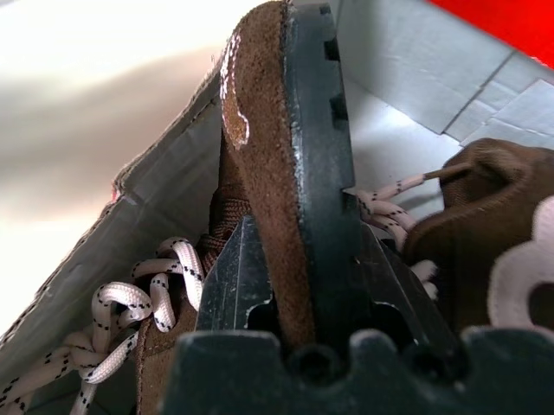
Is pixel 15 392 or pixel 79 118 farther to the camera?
pixel 79 118

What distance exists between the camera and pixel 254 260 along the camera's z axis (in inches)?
2.73

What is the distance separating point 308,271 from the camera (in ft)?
0.187

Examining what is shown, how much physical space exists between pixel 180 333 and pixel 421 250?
7.3cm

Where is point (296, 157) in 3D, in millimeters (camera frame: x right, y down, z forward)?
(4, -8, 58)

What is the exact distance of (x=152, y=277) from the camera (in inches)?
3.90

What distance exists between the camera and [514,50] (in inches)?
4.99

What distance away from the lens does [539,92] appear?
13.0 cm

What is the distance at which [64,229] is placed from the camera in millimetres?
174

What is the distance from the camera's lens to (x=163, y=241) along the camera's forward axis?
0.105 meters

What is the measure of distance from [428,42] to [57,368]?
0.175 meters

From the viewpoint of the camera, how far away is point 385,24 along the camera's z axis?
146mm

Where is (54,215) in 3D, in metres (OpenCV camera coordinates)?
(-0.113, 0.005, 0.177)

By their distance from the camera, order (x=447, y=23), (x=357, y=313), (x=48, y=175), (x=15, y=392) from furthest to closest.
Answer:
(x=48, y=175), (x=447, y=23), (x=15, y=392), (x=357, y=313)

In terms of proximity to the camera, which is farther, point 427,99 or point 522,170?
point 427,99

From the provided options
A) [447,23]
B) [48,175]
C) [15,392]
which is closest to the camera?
[15,392]

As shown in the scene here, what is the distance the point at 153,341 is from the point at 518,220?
0.107 meters

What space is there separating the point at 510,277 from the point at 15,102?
0.827 ft

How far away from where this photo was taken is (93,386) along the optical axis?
4.04 inches

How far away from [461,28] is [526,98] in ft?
0.124

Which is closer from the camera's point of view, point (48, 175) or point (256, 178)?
point (256, 178)

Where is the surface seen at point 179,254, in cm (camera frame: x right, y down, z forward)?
(-2.7, 1.4, 9.8)

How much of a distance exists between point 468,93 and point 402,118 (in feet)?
0.106
